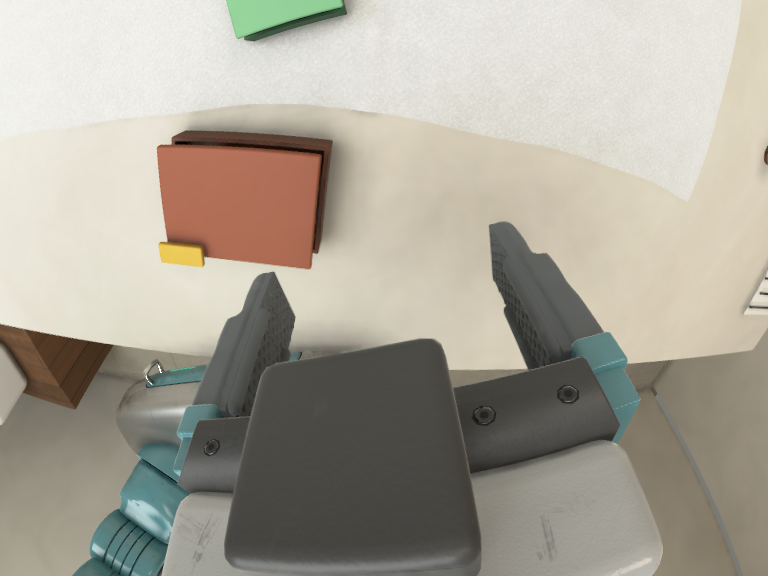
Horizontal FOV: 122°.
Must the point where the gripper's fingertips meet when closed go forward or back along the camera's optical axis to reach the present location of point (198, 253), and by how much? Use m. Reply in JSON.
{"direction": "forward", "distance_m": 0.117}

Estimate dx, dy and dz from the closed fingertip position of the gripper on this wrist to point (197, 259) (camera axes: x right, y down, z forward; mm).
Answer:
(-160, -18, 121)

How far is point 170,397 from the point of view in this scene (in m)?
0.399

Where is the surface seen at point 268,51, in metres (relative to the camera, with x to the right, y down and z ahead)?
(-0.095, -0.194, 0.241)

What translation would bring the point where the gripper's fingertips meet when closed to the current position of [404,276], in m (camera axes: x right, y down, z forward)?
(0.021, -0.006, 0.218)

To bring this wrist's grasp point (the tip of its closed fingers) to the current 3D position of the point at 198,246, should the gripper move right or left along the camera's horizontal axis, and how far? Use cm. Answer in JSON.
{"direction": "left", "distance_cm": 15.7}

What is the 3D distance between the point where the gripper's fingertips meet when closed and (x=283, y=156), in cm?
14.1

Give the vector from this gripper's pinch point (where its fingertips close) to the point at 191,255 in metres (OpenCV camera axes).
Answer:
(-0.165, -0.021, 0.118)

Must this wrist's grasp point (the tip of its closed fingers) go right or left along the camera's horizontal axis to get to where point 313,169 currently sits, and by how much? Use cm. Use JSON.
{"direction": "left", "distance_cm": 5.2}

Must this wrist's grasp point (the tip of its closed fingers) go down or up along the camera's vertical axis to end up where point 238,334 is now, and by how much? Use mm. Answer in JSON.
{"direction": "down", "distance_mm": 23}

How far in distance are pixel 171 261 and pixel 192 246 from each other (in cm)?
2.8

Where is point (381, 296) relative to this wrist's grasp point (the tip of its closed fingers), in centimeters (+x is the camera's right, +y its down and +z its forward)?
(-0.3, 1.6, 23.2)

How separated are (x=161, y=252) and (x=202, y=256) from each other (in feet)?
0.134

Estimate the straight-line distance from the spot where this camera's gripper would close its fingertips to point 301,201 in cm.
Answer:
13.6

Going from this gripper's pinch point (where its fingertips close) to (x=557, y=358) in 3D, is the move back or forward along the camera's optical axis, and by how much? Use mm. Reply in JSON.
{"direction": "back", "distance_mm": 72}

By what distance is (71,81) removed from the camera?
0.221 m

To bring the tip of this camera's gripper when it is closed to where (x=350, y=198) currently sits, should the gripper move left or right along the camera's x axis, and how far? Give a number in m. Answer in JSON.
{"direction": "left", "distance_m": 0.031}

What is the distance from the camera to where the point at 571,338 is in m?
0.086

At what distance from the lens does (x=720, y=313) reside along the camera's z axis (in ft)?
1.450

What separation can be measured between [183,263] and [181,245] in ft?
0.057
